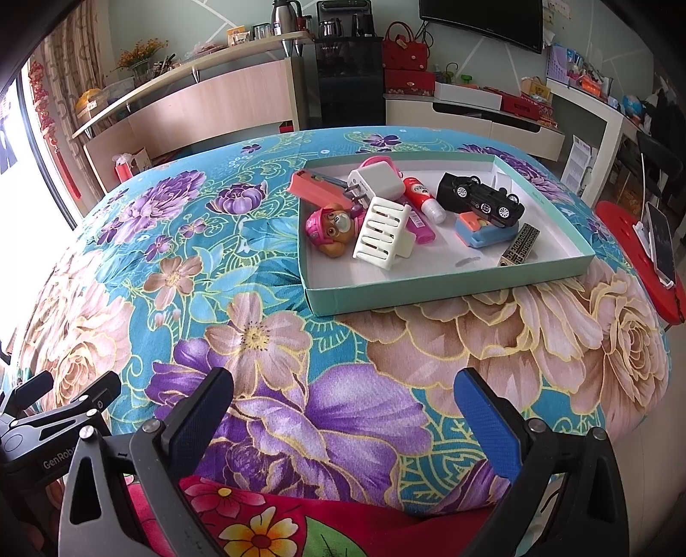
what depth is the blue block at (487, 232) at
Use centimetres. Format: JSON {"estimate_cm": 21.0}
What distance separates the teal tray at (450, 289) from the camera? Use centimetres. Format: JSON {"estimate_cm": 18.6}
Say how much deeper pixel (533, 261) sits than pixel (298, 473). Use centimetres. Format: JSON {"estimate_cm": 8.2}
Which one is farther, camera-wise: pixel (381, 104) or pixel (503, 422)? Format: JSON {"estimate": "pixel (381, 104)"}
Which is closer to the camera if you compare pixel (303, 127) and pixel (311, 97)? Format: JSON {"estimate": "pixel (303, 127)"}
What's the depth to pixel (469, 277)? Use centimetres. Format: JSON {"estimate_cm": 17.6}
